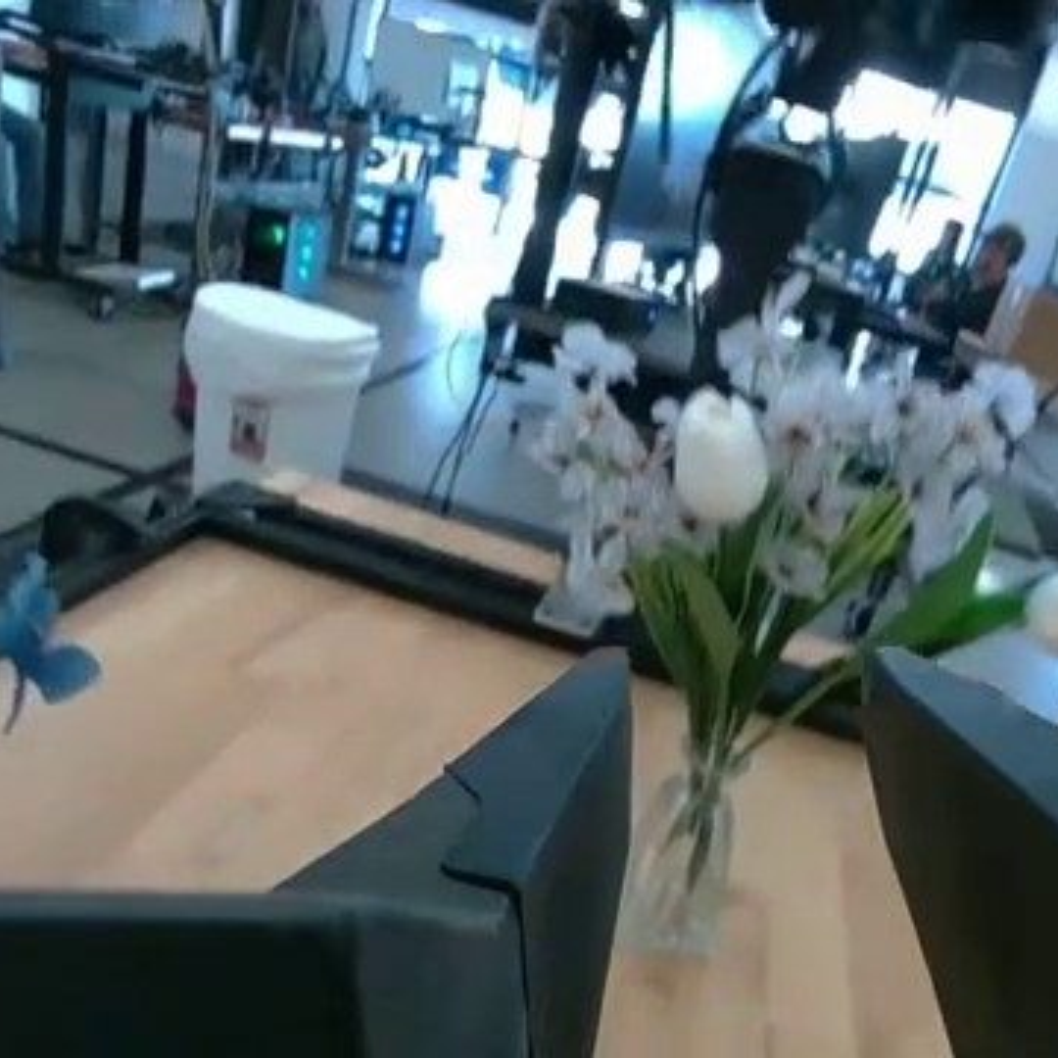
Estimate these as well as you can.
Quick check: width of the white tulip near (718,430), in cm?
3.3
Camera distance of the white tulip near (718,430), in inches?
13.4
